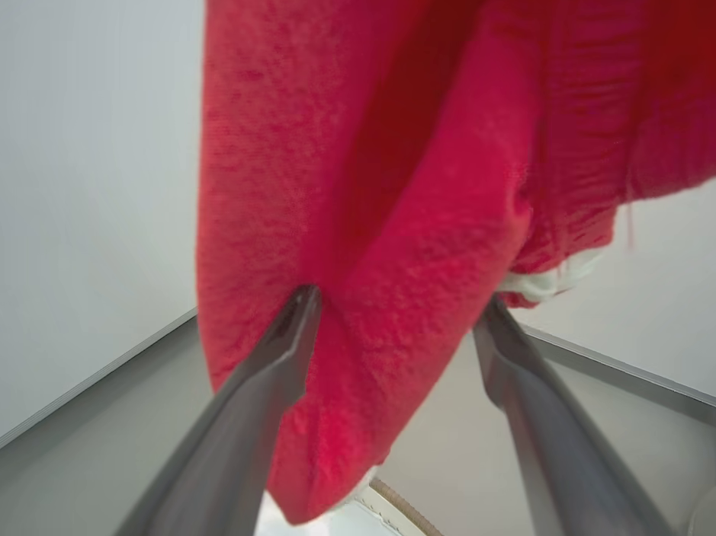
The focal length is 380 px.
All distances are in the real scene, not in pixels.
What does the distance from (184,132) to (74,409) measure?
0.519m

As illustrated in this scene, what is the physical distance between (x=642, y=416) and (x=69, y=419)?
987mm

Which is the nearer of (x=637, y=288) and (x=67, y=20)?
(x=67, y=20)

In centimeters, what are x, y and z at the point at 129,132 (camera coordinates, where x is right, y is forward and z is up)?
(-33.4, 56.0, 19.9)

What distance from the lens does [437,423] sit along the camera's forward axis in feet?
2.042

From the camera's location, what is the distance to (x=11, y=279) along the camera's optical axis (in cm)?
50.6

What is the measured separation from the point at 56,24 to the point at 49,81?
6.7 cm

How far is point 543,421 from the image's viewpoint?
0.218 ft

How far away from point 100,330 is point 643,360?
897 millimetres

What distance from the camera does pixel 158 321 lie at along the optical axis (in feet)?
2.352

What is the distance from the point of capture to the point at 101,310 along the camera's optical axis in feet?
2.030

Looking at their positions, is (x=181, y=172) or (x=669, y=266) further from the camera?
(x=181, y=172)

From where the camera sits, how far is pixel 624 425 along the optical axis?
0.599 meters

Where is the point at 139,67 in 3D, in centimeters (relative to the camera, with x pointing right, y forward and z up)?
(-30.9, 54.0, 28.6)

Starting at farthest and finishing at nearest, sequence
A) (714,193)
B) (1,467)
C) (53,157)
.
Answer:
(1,467)
(53,157)
(714,193)

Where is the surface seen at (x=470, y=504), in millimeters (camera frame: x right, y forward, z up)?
(160, 520, -336)

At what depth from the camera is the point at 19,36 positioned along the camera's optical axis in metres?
0.426

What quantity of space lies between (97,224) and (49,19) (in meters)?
0.265

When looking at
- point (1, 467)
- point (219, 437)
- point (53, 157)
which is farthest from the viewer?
point (1, 467)

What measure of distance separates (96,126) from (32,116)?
0.072 m

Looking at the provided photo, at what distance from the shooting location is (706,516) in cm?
35.8

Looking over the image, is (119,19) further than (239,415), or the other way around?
(119,19)

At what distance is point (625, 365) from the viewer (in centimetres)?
61.4
